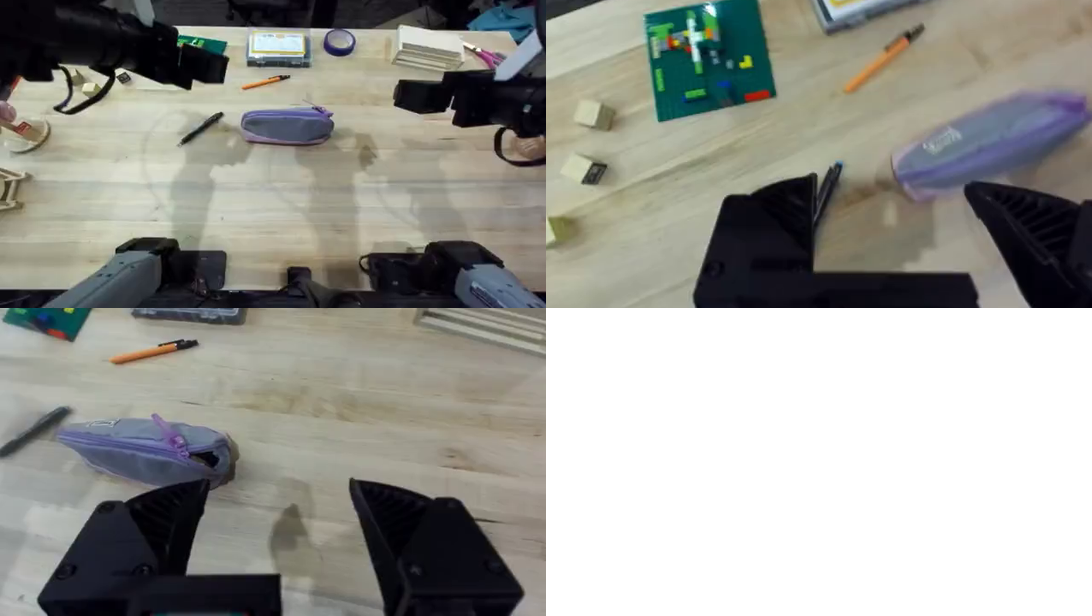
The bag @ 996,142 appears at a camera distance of 34.4 cm.
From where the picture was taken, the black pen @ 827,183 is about 42.4 cm away.
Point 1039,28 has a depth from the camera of 45.6 cm.
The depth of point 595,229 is 43.1 cm.
